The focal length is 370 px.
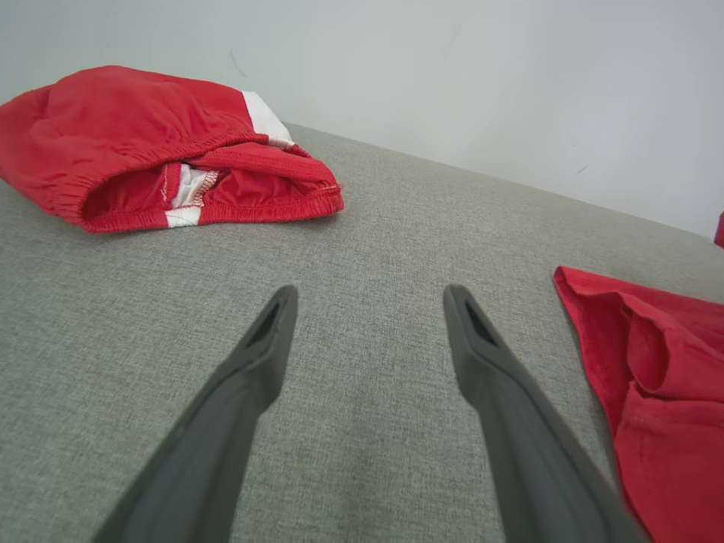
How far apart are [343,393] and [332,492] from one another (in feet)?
0.125

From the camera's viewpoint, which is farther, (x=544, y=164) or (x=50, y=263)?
(x=544, y=164)

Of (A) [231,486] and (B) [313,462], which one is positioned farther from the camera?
(B) [313,462]

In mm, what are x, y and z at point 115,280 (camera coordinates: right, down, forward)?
(-123, 5, 182)

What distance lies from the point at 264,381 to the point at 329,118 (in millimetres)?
543

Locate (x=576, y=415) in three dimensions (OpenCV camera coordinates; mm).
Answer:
(101, 68, 174)

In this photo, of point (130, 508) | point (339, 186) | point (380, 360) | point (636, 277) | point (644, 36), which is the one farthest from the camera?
point (644, 36)

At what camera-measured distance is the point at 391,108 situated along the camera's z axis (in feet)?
1.776

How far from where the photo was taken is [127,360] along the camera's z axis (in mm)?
155

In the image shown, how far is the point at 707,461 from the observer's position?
5.95 inches

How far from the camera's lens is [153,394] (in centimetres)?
14.8

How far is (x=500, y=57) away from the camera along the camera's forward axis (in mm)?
488

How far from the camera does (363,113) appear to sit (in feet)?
1.802

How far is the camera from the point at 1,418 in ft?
0.435

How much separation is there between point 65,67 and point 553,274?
742 millimetres

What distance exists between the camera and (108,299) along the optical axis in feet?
0.570

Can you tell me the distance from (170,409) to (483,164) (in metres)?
0.551

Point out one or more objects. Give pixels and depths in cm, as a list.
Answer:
- garment [676, 393]: 16.2 cm
- shorts [110, 143]: 21.3 cm
